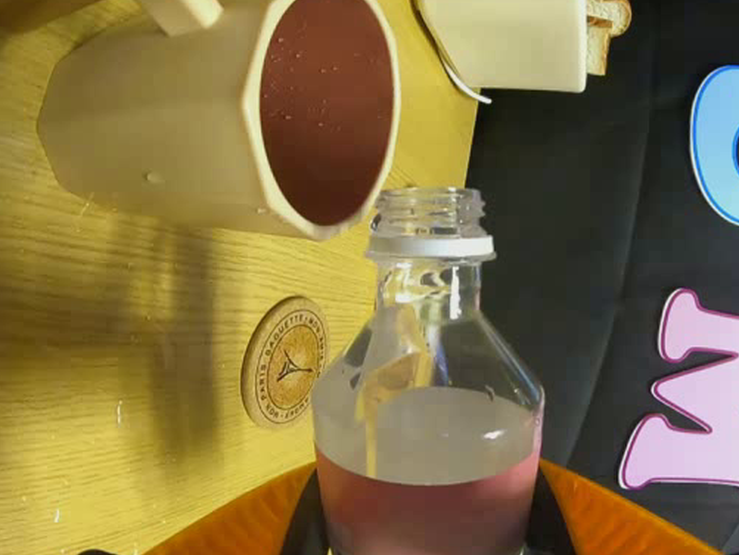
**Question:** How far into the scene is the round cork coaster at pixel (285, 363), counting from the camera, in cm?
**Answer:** about 27.3cm

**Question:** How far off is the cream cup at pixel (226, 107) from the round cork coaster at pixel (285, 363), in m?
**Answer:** about 0.212m

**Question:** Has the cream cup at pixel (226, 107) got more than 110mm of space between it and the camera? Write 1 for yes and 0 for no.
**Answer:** 0

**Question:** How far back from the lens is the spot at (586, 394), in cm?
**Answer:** about 62.2cm

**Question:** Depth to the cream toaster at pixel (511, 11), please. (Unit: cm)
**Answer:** about 33.9cm

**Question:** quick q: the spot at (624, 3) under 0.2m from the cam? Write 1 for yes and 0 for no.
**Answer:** 0

